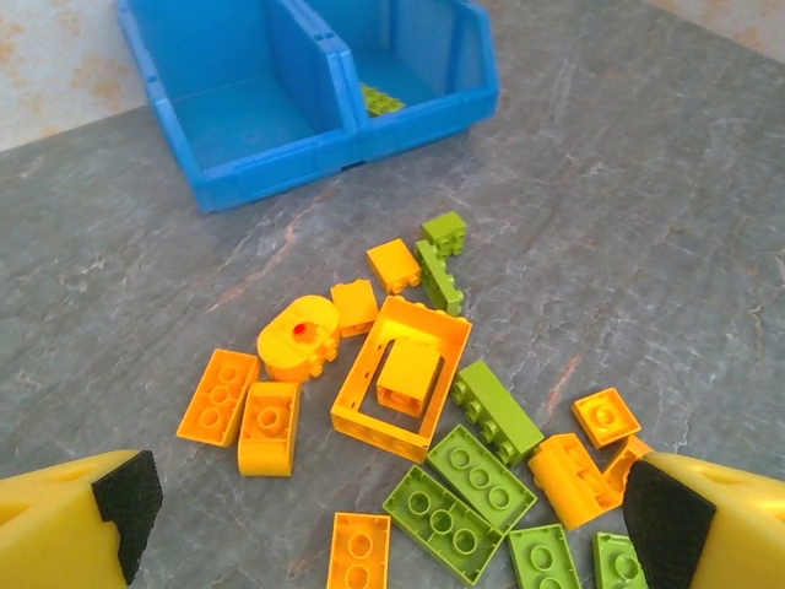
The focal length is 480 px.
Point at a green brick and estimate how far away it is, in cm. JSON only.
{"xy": [439, 522], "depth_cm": 27.8}
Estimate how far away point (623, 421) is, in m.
0.320
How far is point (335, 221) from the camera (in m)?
0.441
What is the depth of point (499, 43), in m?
0.633
